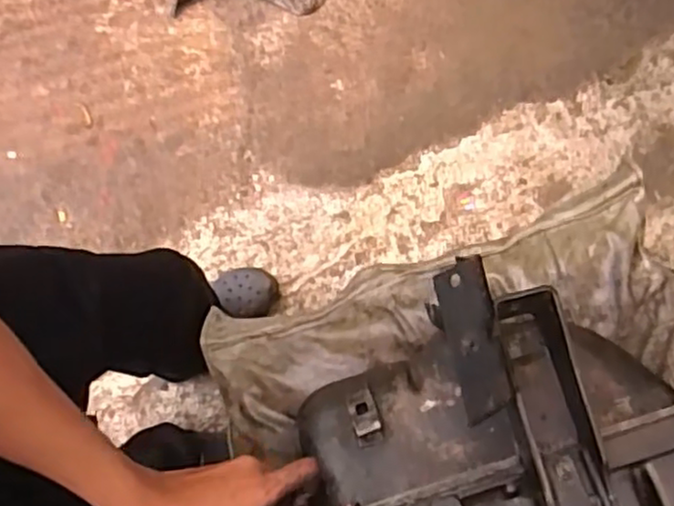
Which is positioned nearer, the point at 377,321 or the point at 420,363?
the point at 420,363

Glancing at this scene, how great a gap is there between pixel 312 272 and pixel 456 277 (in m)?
0.848

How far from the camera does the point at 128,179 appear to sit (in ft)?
4.250

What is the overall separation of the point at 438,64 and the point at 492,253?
71.0 cm

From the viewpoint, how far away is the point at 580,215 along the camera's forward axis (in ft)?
2.309

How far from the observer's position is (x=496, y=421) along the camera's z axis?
55.2 cm

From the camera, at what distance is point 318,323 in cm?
71.8

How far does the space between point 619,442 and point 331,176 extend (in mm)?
913

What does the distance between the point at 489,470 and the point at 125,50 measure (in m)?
1.113

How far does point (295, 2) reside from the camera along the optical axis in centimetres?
134.0

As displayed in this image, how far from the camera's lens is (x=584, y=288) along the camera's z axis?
0.670 m

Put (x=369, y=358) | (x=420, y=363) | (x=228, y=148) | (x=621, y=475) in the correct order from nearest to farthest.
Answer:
(x=621, y=475) → (x=420, y=363) → (x=369, y=358) → (x=228, y=148)

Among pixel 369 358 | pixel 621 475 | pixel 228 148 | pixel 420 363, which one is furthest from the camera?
pixel 228 148

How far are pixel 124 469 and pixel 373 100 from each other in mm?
976

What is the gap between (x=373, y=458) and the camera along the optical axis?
56.3cm

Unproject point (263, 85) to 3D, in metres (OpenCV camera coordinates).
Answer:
(-0.138, -0.319, 1.316)

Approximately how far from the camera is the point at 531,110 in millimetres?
1299

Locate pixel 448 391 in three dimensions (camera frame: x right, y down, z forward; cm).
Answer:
(9.4, 11.6, 58.0)

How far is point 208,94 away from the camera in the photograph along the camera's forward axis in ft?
4.332

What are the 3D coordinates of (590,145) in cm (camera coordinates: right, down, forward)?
(48.2, -20.4, 128.9)

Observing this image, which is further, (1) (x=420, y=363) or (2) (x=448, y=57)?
(2) (x=448, y=57)

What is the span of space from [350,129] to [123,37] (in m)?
0.469

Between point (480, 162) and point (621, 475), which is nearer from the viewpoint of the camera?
point (621, 475)
